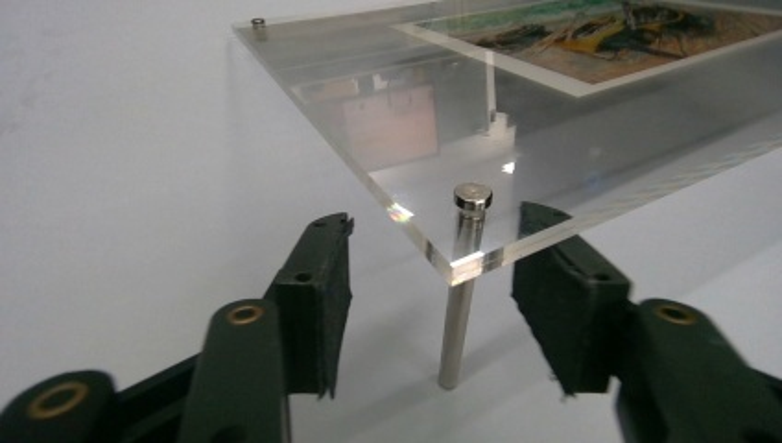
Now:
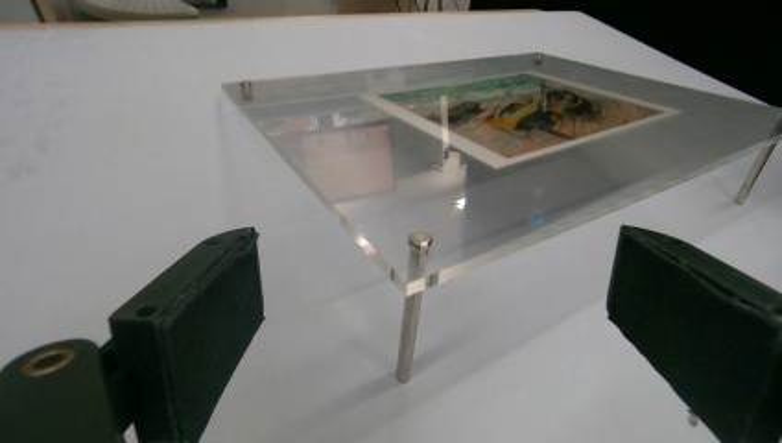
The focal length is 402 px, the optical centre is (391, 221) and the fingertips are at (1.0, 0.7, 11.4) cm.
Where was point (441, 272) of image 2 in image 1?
[506, 248]
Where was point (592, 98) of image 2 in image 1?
[698, 12]
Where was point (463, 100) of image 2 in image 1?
[523, 24]
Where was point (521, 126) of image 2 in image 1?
[604, 47]
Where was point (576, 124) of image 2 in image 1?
[682, 41]
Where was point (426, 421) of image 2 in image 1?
out of view
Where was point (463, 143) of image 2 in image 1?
[527, 68]
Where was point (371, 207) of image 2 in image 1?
[409, 174]
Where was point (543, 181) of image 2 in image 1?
[645, 118]
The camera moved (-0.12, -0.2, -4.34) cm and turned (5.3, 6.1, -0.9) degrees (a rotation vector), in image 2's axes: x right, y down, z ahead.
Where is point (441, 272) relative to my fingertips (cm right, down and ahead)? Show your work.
Match in image 1: (506, 248)
Lens distortion: small
With the camera's turn undone = (506, 248) rotated by (-5.3, -6.1, 0.9) degrees = (461, 286)
Parallax in x = 461 - 441 = 20 px
Pixels from centre = 461 - 391 = 70 px
Depth = (focal length * move right - pixels from centre * move ahead) / parallax = (402 * (-0.12) - 70 * (-4.34)) / 20 = (-48.24 - (-303.8)) / 20 = 255.56 / 20 = 12.8 cm
Right of the camera = (x - centre x) * depth / focal length = (441 - 391) * 12.8 / 402 = 1.6 cm
Down from the camera = (y - centre y) * depth / focal length = (272 - 221) * 12.8 / 402 = 1.6 cm
Offset = (right, down, depth) - fingertips = (1.6, 1.6, 12.8) - (1.0, 0.7, 11.4) = (0.6, 0.9, 1.4) cm
If I closed now, would that point be between the fingertips? maybe
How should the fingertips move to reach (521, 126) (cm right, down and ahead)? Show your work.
Match in image 1: (604, 47)
Lens distortion: small
With the camera's turn undone = (604, 47) rotated by (-5.3, -6.1, 0.9) degrees = (548, 99)
Parallax in x = 548 - 521 = 27 px
Pixels from centre = 548 - 391 = 157 px
Depth = (focal length * move right - pixels from centre * move ahead) / parallax = (402 * (-0.12) - 157 * (-4.34)) / 27 = (-48.24 - (-681.38)) / 27 = 633.14 / 27 = 23.4 cm
Right of the camera = (x - centre x) * depth / focal length = (521 - 391) * 23.4 / 402 = 7.6 cm
Down from the camera = (y - centre y) * depth / focal length = (126 - 221) * 23.4 / 402 = -5.5 cm
Offset = (right, down, depth) - fingertips = (7.6, -5.5, 23.4) - (1.0, 0.7, 11.4) = (6.6, -6.2, 12.0) cm
If I closed now, would that point be between the fingertips? no
